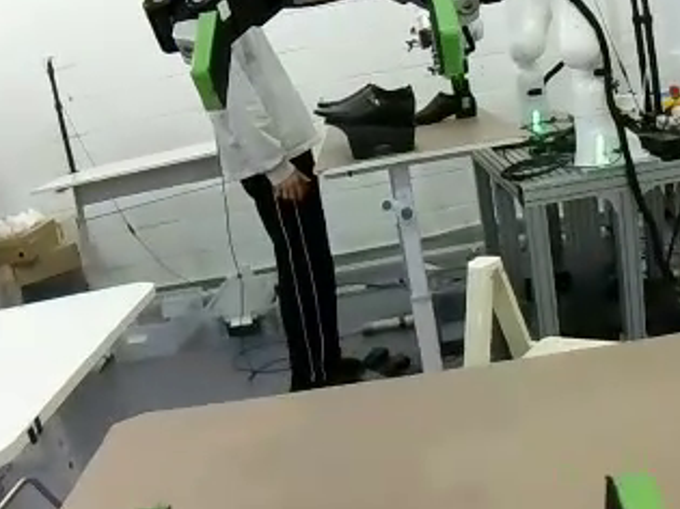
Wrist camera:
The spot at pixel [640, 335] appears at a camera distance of 2.35 m.
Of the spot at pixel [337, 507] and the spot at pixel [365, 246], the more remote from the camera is the spot at pixel [365, 246].
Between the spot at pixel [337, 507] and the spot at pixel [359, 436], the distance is 0.10 m.
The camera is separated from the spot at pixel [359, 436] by 0.63 m.
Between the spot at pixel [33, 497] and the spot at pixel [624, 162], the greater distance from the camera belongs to the spot at pixel [33, 497].
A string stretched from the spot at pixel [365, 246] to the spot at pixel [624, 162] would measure 2.07 m.
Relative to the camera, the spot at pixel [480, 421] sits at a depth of 0.61 m.
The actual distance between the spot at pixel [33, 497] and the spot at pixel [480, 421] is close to 2.28 m.
